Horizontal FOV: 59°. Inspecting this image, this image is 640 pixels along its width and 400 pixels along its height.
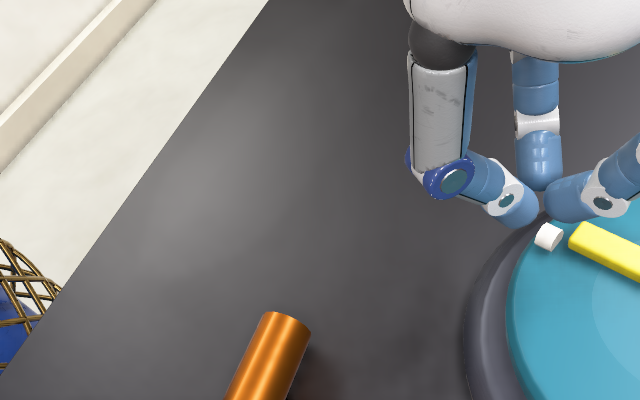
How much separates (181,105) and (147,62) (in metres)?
0.373

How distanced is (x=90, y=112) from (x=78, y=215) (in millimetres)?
523

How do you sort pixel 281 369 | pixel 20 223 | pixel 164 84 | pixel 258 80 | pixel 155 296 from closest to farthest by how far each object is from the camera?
pixel 281 369 < pixel 155 296 < pixel 258 80 < pixel 20 223 < pixel 164 84

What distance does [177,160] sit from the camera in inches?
16.81

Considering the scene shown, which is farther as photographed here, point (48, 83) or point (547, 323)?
point (48, 83)

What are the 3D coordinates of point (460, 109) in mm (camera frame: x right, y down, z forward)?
(42, -27, 167)

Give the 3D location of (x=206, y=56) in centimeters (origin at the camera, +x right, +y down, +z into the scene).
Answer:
(-43.2, -54.7, 215.0)

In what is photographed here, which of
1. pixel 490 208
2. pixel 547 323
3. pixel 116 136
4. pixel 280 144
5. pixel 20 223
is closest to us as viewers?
pixel 490 208

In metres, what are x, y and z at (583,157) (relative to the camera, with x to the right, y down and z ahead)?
(0.158, -0.026, 0.339)

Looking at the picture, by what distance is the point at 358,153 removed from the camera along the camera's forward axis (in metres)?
0.386

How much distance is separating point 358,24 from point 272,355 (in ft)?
1.035

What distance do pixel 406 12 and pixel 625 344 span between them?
0.337 meters

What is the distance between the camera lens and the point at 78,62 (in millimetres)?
2210

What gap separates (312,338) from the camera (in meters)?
0.305

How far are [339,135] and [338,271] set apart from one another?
0.115 meters

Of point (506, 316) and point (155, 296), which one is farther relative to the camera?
point (155, 296)

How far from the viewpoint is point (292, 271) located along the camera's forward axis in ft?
1.102

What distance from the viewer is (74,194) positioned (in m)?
1.810

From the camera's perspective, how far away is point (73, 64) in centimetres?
219.0

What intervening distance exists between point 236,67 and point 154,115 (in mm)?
1590

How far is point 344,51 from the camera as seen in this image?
0.466 metres

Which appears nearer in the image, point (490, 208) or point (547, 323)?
point (490, 208)

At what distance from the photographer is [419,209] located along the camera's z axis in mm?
343
